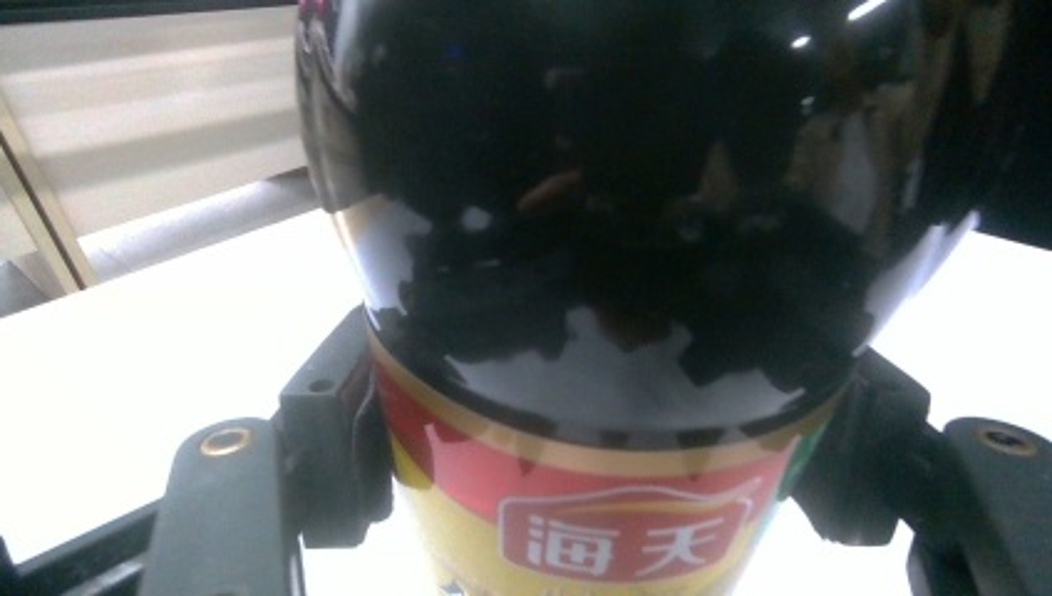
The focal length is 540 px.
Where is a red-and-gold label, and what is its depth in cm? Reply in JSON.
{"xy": [554, 517], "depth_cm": 6.3}
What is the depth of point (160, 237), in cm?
149.2
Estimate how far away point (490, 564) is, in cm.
7.2
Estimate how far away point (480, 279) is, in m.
0.046
